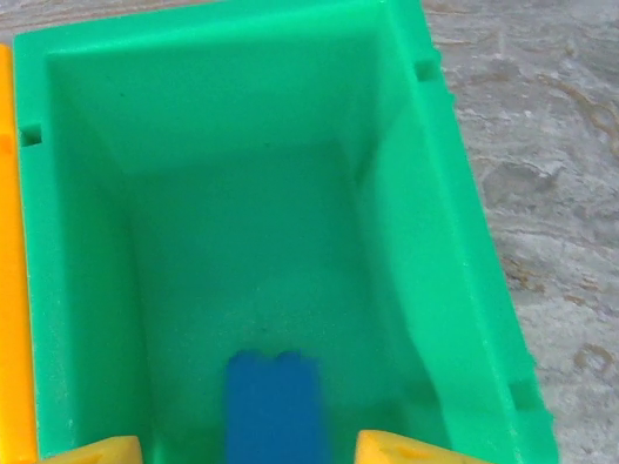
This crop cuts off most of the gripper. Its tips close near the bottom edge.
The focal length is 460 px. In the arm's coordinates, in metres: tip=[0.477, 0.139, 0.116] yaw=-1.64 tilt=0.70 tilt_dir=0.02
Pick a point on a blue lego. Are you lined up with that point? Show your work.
Blue lego: pixel (278, 449)
Going straight down, the gripper lands at: (262, 435)
Gap right in the picture ~ 0.005 m
Gap up in the picture ~ -0.005 m
Picture right, in the arm's axes = (cos(yaw), sin(yaw)) = (cos(-1.64), sin(-1.64)) = (-0.069, -0.998)
Picture up, in the arm's axes = (-sin(yaw), cos(yaw)) = (0.998, -0.069)
Move = gap right * picture right + gap up * picture up = 0.005 * (-0.069, -0.998) + (-0.005) * (0.998, -0.069) = (-0.005, -0.005) m
New position = tip + move = (0.477, 0.139) + (-0.005, -0.005) = (0.472, 0.134) m
Length of the move = sqrt((-0.005)**2 + (-0.005)**2) = 0.007 m
Lined up (within 0.02 m)? 0.007 < 0.02, so yes
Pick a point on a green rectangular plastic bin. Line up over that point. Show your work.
Green rectangular plastic bin: pixel (247, 179)
Going straight down, the gripper lands at: (262, 435)
Gap right in the picture ~ -0.005 m
Gap up in the picture ~ 0.106 m
Picture right, in the arm's axes = (cos(yaw), sin(yaw)) = (cos(-1.64), sin(-1.64)) = (-0.069, -0.998)
Picture up, in the arm's axes = (-sin(yaw), cos(yaw)) = (0.998, -0.069)
Move = gap right * picture right + gap up * picture up = -0.005 * (-0.069, -0.998) + 0.106 * (0.998, -0.069) = (0.106, -0.002) m
New position = tip + move = (0.477, 0.139) + (0.106, -0.002) = (0.583, 0.137) m
Length of the move = sqrt(0.106**2 + (-0.002)**2) = 0.106 m
Lined up already (within 0.02 m)? 0.106 >= 0.02, so no
